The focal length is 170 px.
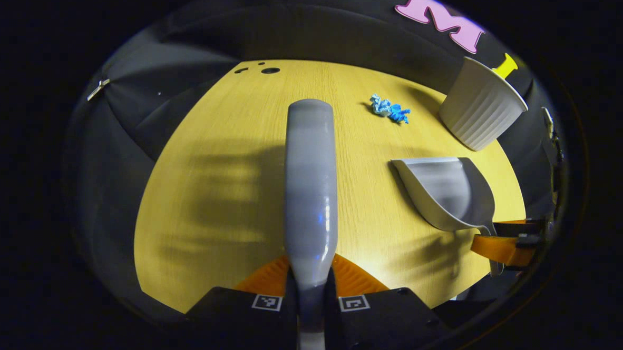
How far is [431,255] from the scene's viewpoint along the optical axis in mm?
165

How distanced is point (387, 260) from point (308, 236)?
0.138m

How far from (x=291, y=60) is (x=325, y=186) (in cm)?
56.1

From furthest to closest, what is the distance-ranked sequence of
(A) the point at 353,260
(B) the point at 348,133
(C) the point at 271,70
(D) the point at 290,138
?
(C) the point at 271,70, (B) the point at 348,133, (A) the point at 353,260, (D) the point at 290,138

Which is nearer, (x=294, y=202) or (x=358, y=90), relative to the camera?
(x=294, y=202)

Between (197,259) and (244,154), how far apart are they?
0.176 meters

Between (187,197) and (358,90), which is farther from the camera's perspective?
(358,90)

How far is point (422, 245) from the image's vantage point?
17.4cm

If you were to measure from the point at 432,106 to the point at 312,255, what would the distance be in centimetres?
56.6

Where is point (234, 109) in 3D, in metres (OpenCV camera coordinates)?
(-0.150, -0.146, 0.282)

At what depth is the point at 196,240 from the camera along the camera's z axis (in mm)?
157

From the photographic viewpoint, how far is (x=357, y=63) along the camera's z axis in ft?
1.461

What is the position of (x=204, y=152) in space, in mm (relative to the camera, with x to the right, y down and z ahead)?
(-170, -42, 226)

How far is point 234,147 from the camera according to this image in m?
0.234

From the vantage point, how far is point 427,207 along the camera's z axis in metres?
0.182

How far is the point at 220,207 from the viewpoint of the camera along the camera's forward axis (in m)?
0.184

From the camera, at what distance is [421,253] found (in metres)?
0.168

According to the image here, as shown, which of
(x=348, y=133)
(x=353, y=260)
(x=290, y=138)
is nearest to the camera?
(x=290, y=138)

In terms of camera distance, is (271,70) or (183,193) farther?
(271,70)

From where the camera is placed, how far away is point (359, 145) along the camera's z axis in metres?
0.259

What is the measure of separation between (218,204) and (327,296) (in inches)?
6.78

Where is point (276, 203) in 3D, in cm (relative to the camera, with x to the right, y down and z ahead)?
(-4.1, 3.8, 19.3)

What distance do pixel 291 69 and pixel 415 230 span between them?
1.737ft
